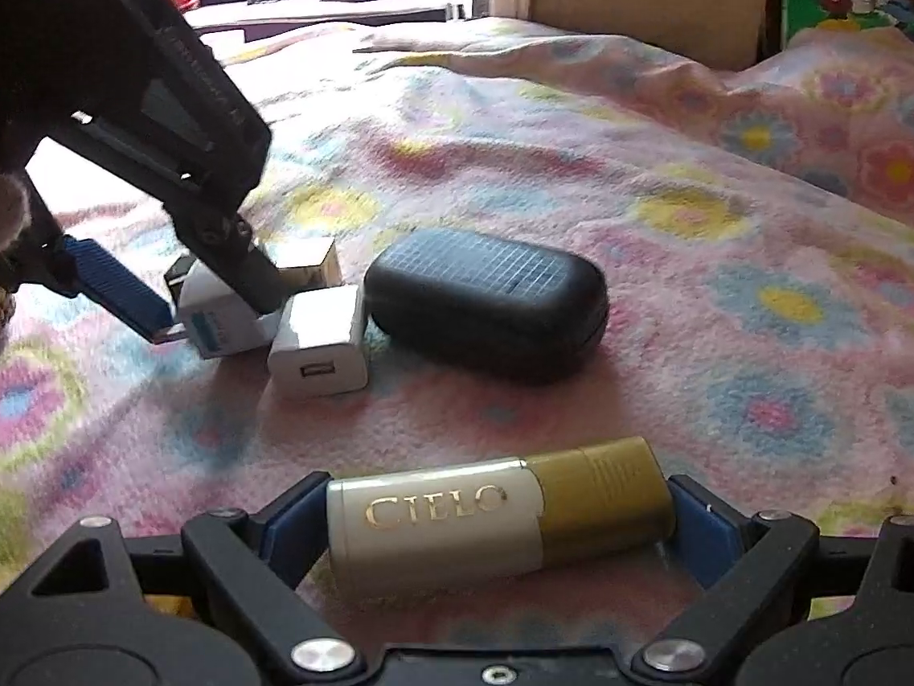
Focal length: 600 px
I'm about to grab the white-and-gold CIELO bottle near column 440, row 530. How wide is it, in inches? Around 1 in across.
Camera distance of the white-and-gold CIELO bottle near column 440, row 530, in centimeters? Estimated at 11 cm.
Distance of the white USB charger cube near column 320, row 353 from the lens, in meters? About 0.18 m.
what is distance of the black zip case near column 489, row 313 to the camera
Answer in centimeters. Somewhere near 18 cm.
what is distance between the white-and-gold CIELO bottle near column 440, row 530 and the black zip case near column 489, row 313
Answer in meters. Approximately 0.08 m.
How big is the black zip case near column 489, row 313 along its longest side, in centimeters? I'd guess 8 cm.
